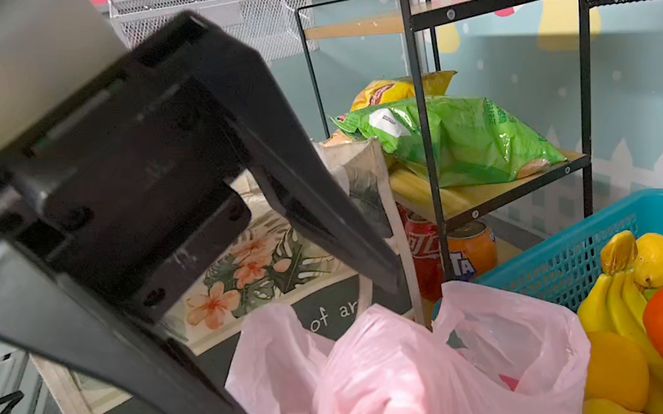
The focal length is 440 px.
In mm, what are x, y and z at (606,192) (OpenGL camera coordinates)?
(388, 19, -570)

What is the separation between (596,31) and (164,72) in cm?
57.1

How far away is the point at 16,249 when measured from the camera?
0.402 ft

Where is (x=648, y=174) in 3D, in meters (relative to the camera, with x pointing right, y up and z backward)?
(0.403, 0.040, -0.505)

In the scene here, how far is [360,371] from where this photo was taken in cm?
11.5

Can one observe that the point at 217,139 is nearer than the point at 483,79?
Yes

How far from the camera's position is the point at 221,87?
13.9cm

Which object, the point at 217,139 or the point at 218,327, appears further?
the point at 218,327

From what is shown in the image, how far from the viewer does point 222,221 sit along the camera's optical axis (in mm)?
174

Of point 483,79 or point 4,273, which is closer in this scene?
point 4,273

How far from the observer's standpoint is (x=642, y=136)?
0.50m

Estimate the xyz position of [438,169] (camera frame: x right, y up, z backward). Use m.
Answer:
(0.112, 0.036, -0.447)

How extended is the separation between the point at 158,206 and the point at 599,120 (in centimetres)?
58.6

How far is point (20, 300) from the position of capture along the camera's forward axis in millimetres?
118

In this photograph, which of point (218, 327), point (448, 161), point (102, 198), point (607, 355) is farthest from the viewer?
point (448, 161)

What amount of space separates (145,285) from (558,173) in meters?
0.42

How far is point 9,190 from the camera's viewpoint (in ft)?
0.44

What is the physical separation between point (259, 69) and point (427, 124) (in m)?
0.26

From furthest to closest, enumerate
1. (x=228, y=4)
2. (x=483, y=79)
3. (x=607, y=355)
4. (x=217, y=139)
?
1. (x=483, y=79)
2. (x=228, y=4)
3. (x=607, y=355)
4. (x=217, y=139)

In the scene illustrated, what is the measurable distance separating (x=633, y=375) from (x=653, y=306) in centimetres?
7.8

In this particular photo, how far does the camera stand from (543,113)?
25.12 inches

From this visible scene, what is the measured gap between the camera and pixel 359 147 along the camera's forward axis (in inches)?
15.49

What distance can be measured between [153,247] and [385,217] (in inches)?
11.03
